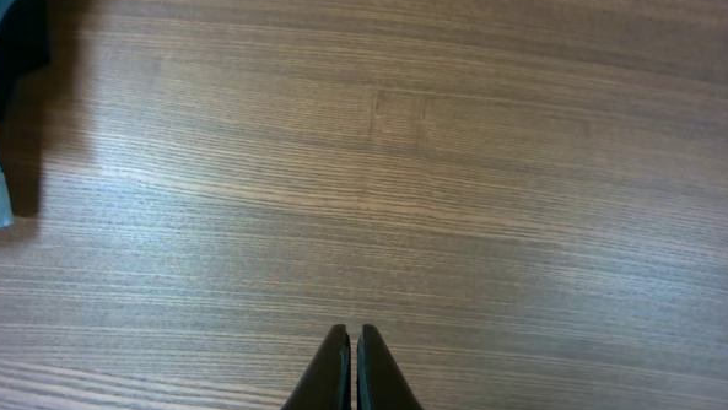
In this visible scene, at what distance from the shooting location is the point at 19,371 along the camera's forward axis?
0.806 feet

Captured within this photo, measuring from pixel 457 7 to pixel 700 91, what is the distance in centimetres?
21.5

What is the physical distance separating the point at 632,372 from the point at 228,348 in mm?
282

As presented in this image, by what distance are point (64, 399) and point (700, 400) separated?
16.92 inches

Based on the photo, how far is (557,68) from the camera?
0.323 metres

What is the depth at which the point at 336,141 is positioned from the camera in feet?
0.964

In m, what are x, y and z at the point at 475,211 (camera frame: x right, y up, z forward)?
(0.082, -0.005, 0.294)

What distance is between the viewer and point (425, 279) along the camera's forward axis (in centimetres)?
28.1

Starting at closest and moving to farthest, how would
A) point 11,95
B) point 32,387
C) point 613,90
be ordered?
1. point 32,387
2. point 11,95
3. point 613,90

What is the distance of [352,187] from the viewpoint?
289mm

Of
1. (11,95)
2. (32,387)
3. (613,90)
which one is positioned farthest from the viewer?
(613,90)

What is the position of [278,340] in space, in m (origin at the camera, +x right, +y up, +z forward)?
(-0.057, -0.090, 0.264)

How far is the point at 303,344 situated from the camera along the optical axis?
26.5 centimetres

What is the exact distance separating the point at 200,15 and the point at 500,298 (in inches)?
12.14

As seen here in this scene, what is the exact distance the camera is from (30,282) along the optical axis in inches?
10.07

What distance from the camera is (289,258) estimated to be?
275 mm

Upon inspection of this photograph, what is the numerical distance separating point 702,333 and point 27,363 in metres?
0.465

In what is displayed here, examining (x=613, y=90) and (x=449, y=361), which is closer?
(x=449, y=361)

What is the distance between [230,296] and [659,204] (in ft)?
1.079

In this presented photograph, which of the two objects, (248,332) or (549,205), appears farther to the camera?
(549,205)

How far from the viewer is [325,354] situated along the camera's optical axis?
77 millimetres

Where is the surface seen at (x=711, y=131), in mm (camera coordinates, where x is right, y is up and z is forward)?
(284, 60, 326)

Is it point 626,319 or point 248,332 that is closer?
point 248,332
